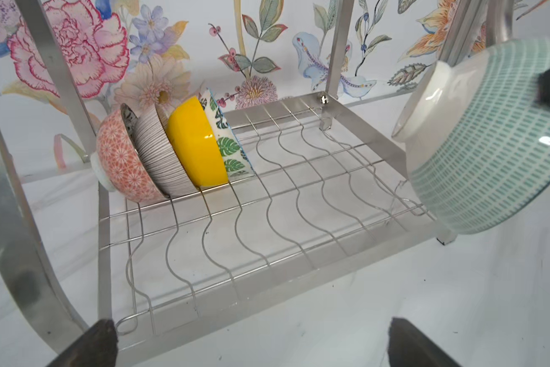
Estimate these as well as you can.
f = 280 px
Input: In the end effector frame, what up/down move lines me up with the pale mint bowl at (x=486, y=159) (mm)?
Output: 36 millimeters up.
Input: Forward gap along the gripper's axis between gripper tips and the pale mint bowl at (x=486, y=159) (mm)?
Output: 58 millimeters.
Input: How much left-right adjustment before the fingers are lined up with the yellow bowl at (x=194, y=144) (mm)?
Output: 63 millimeters left.
Input: distance left right from fingers to the pale mint bowl at (x=486, y=159) (mm)?
Output: 108 millimeters right.
